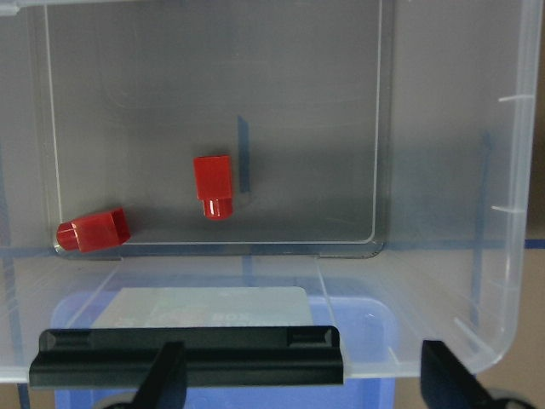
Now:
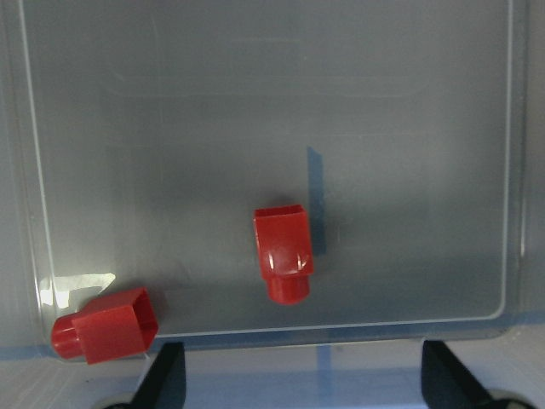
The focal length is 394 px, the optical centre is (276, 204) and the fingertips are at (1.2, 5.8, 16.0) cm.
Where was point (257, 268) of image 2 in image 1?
[196, 194]
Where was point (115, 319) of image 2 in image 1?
[100, 222]
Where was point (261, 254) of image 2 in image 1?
[197, 184]
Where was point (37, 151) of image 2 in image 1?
[52, 112]
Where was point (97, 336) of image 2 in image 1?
[88, 233]
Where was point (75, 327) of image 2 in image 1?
[73, 228]
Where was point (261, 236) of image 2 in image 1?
[198, 172]
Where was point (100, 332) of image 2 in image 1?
[89, 230]
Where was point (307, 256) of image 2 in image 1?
[229, 185]
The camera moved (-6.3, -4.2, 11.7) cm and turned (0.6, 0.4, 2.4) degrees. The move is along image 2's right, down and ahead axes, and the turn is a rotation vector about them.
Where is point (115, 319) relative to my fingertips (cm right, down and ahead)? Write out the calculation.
Same point in image 1: (100, 222)
Lens distortion: small
With the camera's turn undone = (100, 222) rotated by (-0.6, -0.4, -2.4) degrees = (98, 234)
Shift in y = 234 - 319 = -85 px
Pixels from centre = 234 - 204 = 30 px
Depth = (focal length * move down - pixels from centre * move ahead) / shift = (394 * (-4.2) - 30 * 11.7) / (-85) = (-1654.8 - 351) / (-85) = -2005.8 / (-85) = 23.6 cm
Right of the camera = (x - centre x) * depth / focal length = (115 - 276) * 23.6 / 394 = -9.6 cm
Down from the camera = (y - centre y) * depth / focal length = (319 - 204) * 23.6 / 394 = 6.9 cm
From the fingertips = (right, down, depth) - fingertips = (-9.6, 6.9, 23.6) - (1.2, 5.8, 16.0) = (-10.8, 1.1, 7.6) cm
Between the fingers? no
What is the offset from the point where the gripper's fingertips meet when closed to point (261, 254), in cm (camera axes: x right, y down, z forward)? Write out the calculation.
Same point in image 1: (197, 184)
Lens distortion: small
With the camera's turn undone = (197, 184) rotated by (-0.6, -0.4, -2.4) degrees = (193, 191)
Shift in x = 193 - 261 = -68 px
Pixels from centre = 193 - 276 = -83 px
Depth = (focal length * move right - pixels from centre * move ahead) / shift = (394 * (-6.3) - (-83) * 11.7) / (-68) = (-2482.2 - (-971.1)) / (-68) = -1511.1 / (-68) = 22.2 cm
Right of the camera = (x - centre x) * depth / focal length = (261 - 276) * 22.2 / 394 = -0.8 cm
Down from the camera = (y - centre y) * depth / focal length = (254 - 204) * 22.2 / 394 = 2.8 cm
From the fingertips = (right, down, depth) - fingertips = (-0.8, 2.8, 22.2) - (1.2, 5.8, 16.0) = (-2.0, -3.0, 6.2) cm
Between the fingers? no
